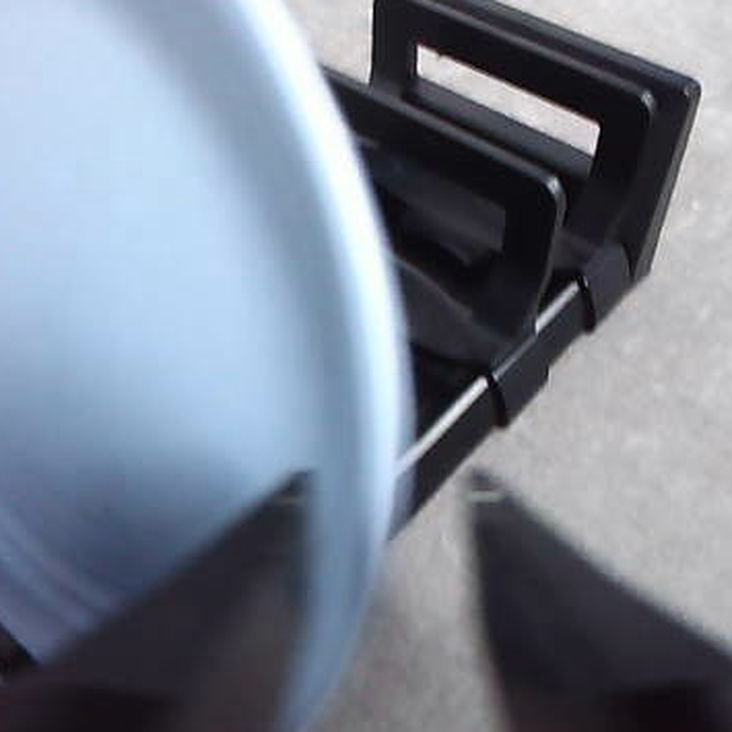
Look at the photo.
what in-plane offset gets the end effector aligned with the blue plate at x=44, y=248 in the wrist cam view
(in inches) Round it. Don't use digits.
three inches to the left; one inch up
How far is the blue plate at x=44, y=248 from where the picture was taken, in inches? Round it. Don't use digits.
seven inches
